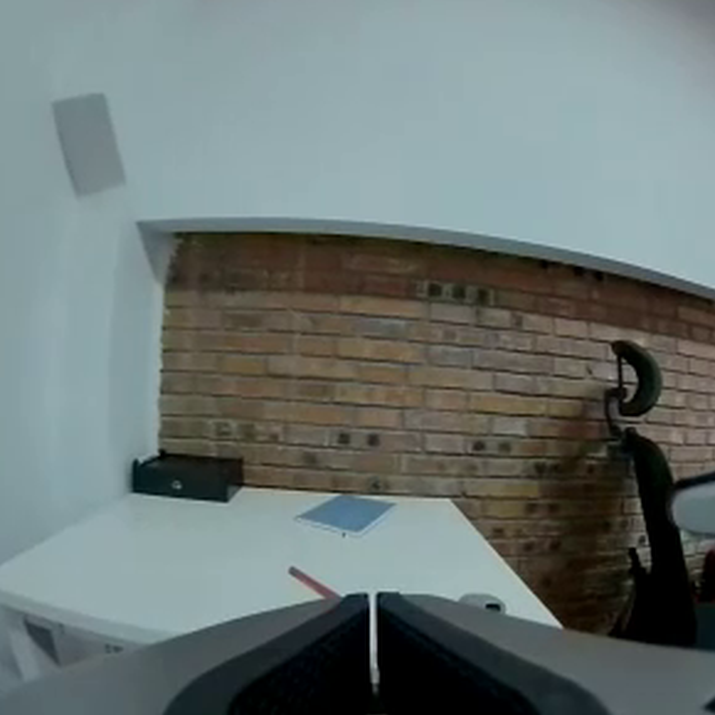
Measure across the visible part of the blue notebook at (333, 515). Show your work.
True size ≈ 18.5 cm
Edges: (299, 515), (383, 515)
Size in the image = 383 − 299 = 84 px
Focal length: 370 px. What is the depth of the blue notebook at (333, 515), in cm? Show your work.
Depth = focal length × true size ÷ size in the image = 370 × 18.5 ÷ 84 = 81.5 cm
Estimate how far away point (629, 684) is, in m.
0.051
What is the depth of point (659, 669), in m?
0.053
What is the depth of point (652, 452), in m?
0.617
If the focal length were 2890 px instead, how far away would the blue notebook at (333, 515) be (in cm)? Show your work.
Depth = focal length × true size ÷ size in the image = 2890 × 18.5 ÷ 84 = 636.5 cm
